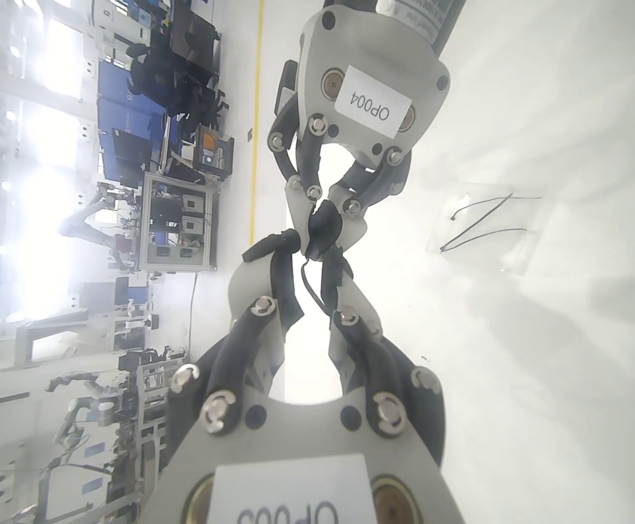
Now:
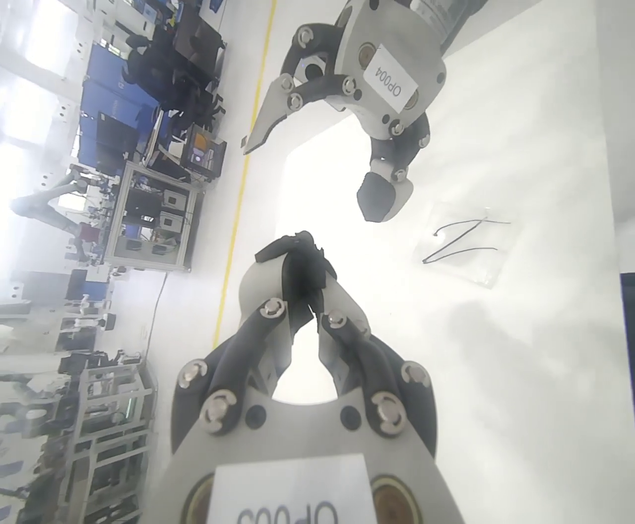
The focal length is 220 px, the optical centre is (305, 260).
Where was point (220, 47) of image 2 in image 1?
[215, 39]
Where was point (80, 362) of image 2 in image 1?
[134, 359]
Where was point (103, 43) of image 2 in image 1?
[108, 59]
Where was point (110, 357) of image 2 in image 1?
[159, 353]
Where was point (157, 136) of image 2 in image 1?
[168, 143]
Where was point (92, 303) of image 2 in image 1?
[137, 306]
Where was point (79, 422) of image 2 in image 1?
[141, 411]
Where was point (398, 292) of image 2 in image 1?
[416, 283]
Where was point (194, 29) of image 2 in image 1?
[187, 25]
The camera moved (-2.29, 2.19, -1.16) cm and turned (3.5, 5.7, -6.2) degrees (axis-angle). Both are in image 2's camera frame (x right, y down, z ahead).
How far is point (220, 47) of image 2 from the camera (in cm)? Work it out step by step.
Match in image 1: (215, 39)
Lens distortion: small
Without the rotation = (215, 39) rotated by (-3.5, -5.7, 6.2) degrees = (218, 47)
Shift in x = 218 - 220 = -2 px, too small to triangulate
Depth ~ 361.7 cm
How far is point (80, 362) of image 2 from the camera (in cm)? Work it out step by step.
Match in image 1: (134, 359)
Lens distortion: small
Without the rotation = (134, 359) rotated by (-3.5, -5.7, 6.2) degrees = (78, 363)
Shift in x = 78 - 80 = -2 px, too small to triangulate
Depth ~ 391.3 cm
